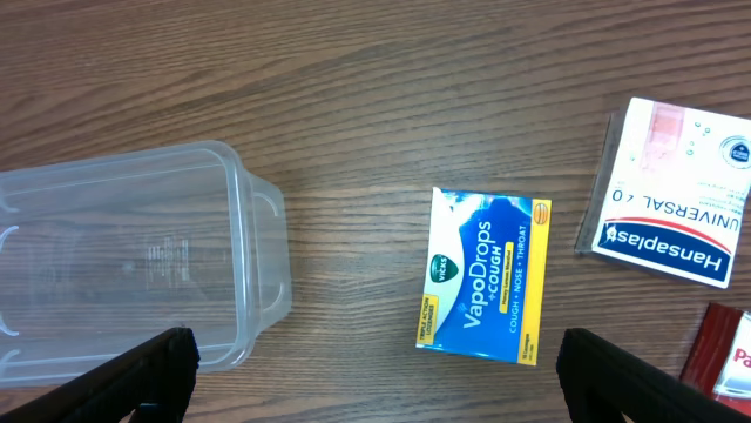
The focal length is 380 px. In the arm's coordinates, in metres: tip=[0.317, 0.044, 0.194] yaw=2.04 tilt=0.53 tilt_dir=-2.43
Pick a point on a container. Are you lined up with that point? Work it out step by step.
Container: at (144, 233)
Going straight down, the gripper lands at: (409, 278)
Gap right in the image ≈ -0.233 m
Gap up in the image ≈ 0.033 m
Image right, in the arm's axes = (cos(yaw), sin(yaw)) = (cos(2.04), sin(2.04)) = (-0.452, 0.892)
Image up, in the arm's axes = (-sin(yaw), cos(yaw)) = (-0.892, -0.452)
Move = gap right · image right + gap up · image up = -0.233 · (-0.452, 0.892) + 0.033 · (-0.892, -0.452) = (0.076, -0.223) m
Goal = tip + move = (0.317, 0.044) + (0.076, -0.223) = (0.393, -0.179) m
Length of the move = √(0.076² + (-0.223)²) = 0.236 m
Lined up (within 0.02 m)? 0.236 ≥ 0.02, so no
